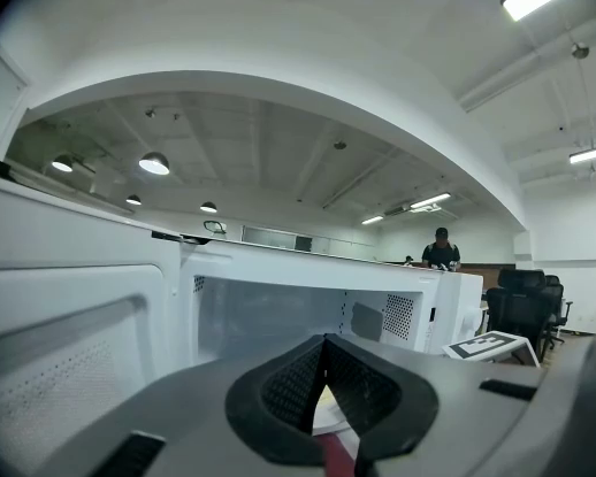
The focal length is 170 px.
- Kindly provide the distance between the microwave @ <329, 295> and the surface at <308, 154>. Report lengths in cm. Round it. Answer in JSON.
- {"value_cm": 360}
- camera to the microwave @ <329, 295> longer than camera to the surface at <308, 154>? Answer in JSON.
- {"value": false}
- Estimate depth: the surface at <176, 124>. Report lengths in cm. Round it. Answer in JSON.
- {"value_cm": 274}
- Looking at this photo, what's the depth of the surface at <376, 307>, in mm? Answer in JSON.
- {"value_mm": 292}
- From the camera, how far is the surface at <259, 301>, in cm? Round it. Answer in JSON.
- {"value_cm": 40}
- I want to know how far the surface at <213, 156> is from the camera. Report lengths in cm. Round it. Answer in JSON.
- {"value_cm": 384}
